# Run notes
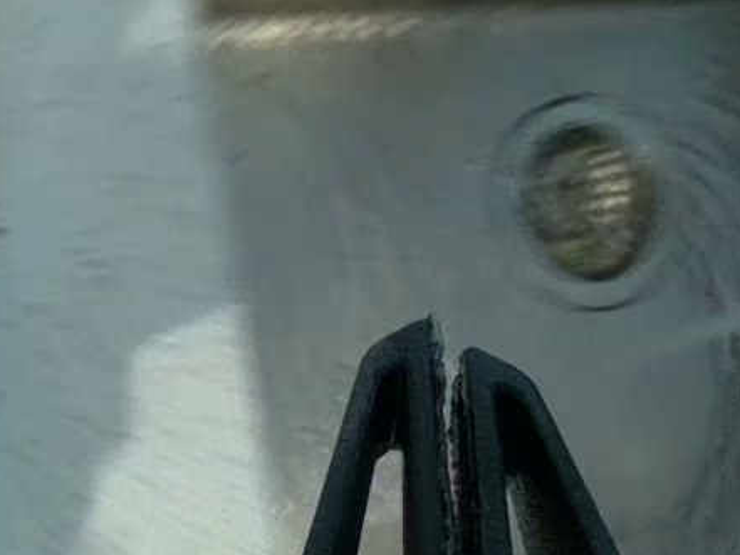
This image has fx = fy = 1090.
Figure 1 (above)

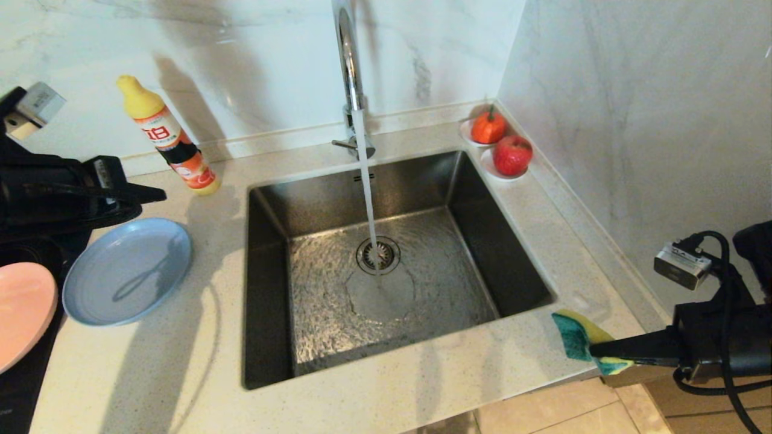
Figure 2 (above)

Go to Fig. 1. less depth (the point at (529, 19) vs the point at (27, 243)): The point at (27, 243).
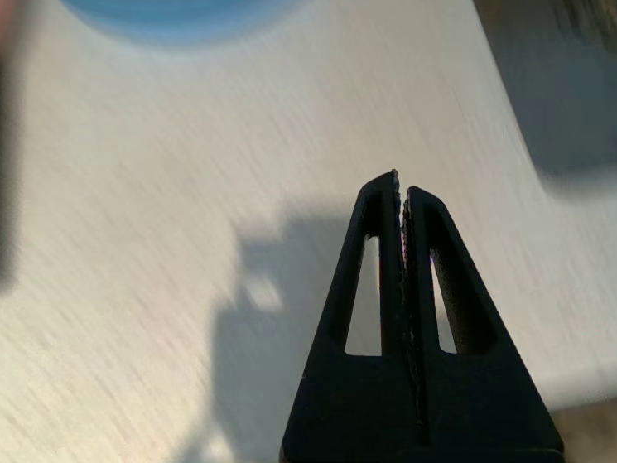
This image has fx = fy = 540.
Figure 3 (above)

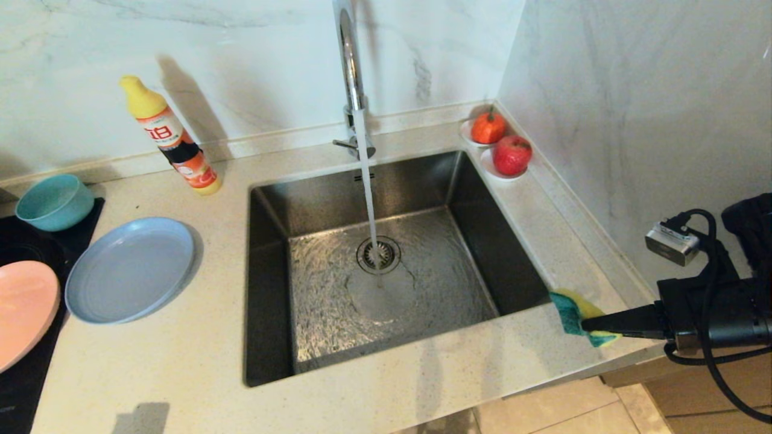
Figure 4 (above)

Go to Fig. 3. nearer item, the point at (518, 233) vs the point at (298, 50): The point at (518, 233).
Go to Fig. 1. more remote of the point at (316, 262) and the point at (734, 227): The point at (734, 227).
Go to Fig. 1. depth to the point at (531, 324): 23.2 inches.
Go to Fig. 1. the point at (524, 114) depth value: 23.6 inches.
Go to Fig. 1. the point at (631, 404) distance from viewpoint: 23.9 inches.
